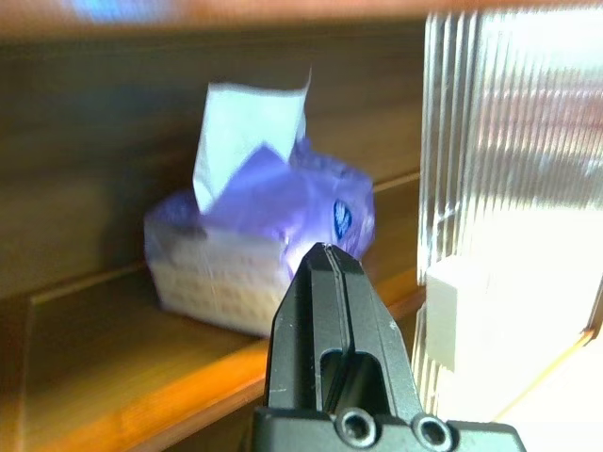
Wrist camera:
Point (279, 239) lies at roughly 20 centimeters from the camera.
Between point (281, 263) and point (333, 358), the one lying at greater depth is point (281, 263).
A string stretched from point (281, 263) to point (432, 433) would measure 14 centimeters.
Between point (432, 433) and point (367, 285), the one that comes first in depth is point (432, 433).
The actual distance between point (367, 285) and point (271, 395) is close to 3 centimeters.
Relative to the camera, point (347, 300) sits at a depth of 8 centimeters.
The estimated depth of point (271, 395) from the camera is 6 centimeters.
